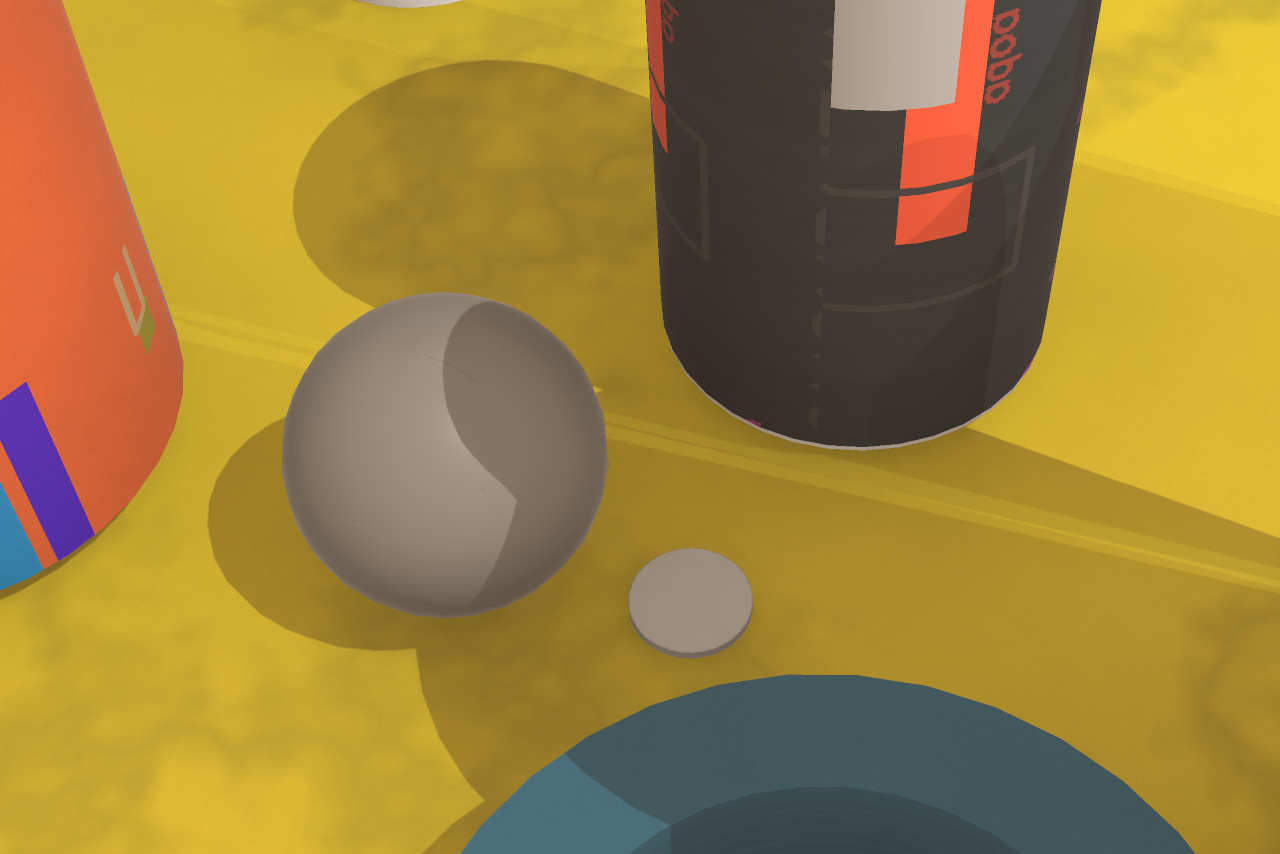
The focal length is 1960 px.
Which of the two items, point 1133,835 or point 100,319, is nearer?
point 1133,835

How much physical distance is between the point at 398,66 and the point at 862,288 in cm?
13.9

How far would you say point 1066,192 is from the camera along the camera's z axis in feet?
0.993

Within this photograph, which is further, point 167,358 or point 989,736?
point 167,358

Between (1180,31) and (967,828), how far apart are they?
0.194 m

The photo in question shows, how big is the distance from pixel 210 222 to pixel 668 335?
0.304 feet

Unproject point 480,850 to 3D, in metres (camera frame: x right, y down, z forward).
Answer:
(-0.021, 0.055, 0.256)

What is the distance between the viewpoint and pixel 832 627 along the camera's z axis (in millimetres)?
303

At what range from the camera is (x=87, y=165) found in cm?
28.4

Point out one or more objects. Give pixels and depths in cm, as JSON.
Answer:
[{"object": "ball", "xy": [444, 455], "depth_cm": 27.2}]

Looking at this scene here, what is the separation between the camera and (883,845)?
27.0 centimetres

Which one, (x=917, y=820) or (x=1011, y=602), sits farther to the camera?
(x=1011, y=602)

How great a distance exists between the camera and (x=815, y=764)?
10.31 inches

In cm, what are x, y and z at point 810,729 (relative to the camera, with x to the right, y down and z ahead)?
(2.3, 4.1, 26.5)

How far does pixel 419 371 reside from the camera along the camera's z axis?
275 millimetres

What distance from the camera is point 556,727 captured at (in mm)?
295

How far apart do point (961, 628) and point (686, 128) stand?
0.088 metres

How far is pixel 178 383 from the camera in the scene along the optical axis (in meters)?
0.328
